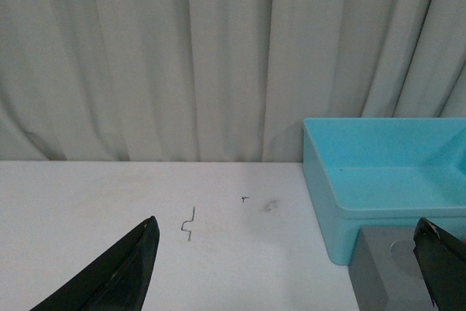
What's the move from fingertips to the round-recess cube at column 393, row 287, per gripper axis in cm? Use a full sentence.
Expressed in the hand's own frame, the displacement to the round-recess cube at column 393, row 287 is 12.0 cm right, 17.5 cm down and 10.6 cm forward.
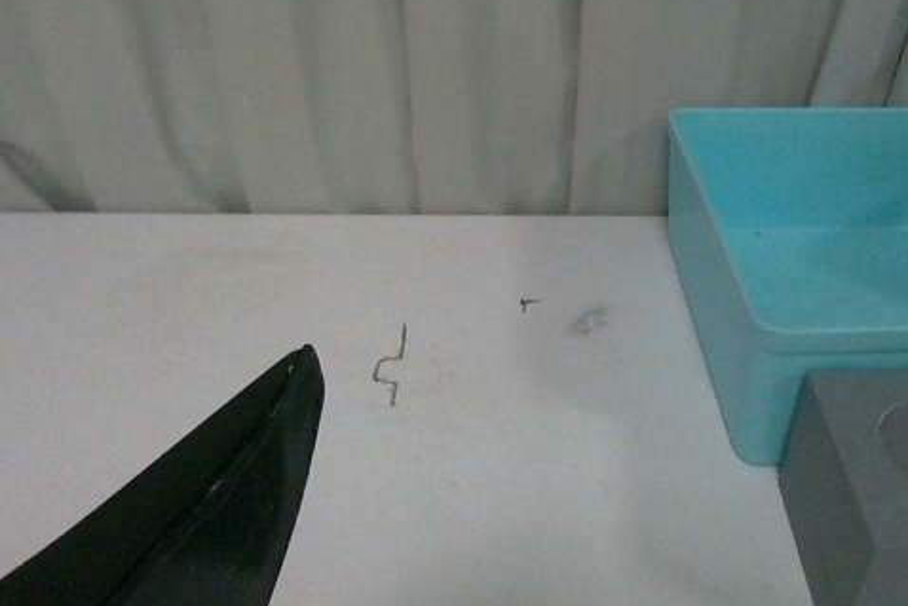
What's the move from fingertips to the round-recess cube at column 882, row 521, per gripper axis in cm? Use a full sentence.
Expressed in the hand's own frame, the displacement to the round-recess cube at column 882, row 521 is 11.6 cm right, 17.6 cm down and 10.5 cm forward.
